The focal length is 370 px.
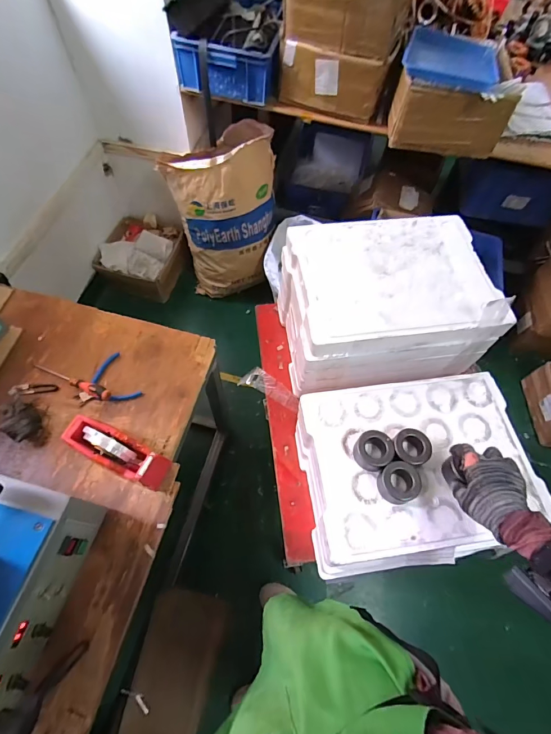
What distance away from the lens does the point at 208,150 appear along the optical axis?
4.661 ft

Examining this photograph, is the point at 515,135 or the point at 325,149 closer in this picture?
the point at 515,135

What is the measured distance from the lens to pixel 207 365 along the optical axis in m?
0.93

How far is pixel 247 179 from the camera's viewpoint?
1.32m

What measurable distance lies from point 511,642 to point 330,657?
1.14 meters

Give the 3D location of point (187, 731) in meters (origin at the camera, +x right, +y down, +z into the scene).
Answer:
(-0.248, 1.027, 1.050)

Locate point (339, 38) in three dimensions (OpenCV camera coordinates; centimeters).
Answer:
(17.4, -89.0, 101.1)

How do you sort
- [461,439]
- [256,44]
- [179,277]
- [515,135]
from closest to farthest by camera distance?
[461,439] → [256,44] → [515,135] → [179,277]

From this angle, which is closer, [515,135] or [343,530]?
[343,530]

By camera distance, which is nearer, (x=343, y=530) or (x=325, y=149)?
(x=343, y=530)

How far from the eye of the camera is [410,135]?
1092mm

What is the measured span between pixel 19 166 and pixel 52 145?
0.15 m

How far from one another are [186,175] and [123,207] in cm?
55.8

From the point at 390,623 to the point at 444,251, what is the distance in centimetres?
128.5

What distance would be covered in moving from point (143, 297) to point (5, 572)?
130.7 centimetres

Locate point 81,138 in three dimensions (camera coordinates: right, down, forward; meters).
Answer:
(-0.710, -0.838, 1.368)

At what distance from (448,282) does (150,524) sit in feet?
2.48

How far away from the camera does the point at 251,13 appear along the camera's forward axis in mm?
1109

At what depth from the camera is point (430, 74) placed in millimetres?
974

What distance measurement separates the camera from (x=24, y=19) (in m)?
1.07

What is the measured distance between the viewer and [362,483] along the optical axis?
618 mm

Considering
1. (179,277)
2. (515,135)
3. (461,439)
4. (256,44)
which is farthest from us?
(179,277)

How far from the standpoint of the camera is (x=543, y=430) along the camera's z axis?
1.51 metres
